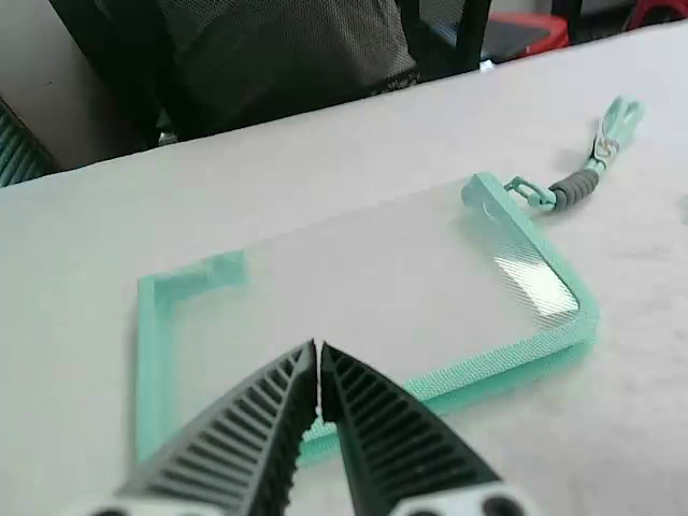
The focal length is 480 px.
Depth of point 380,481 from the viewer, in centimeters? I'd say 8.6 cm.
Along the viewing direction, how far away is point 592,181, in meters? About 0.319 m.
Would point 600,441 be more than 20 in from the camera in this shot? no
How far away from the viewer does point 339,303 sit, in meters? I'd estimate 0.284 m.
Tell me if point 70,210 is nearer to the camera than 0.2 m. no
